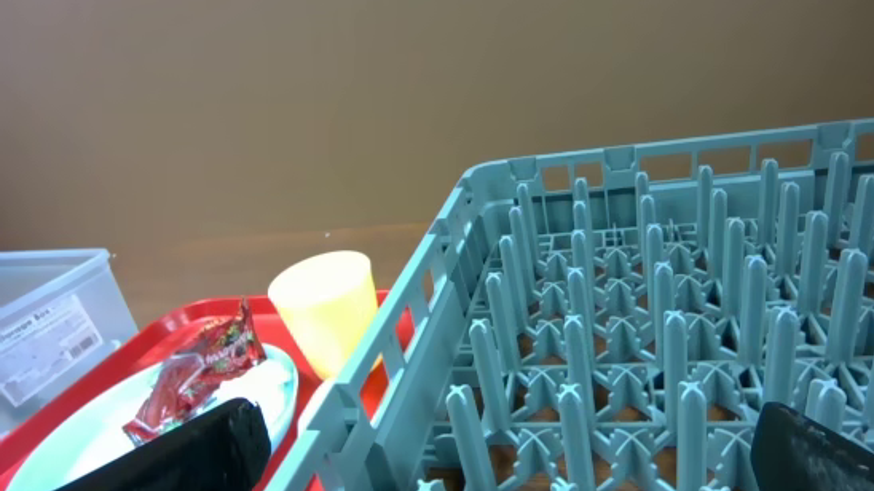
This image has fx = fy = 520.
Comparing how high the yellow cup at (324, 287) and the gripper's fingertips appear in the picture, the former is higher.
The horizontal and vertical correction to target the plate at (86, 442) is 31.0 cm left and 22.4 cm down.
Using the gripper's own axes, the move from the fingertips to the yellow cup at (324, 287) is 13.5 cm left, 12.2 cm down and 25.8 cm forward.
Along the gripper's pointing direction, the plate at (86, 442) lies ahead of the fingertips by 20.6 cm.
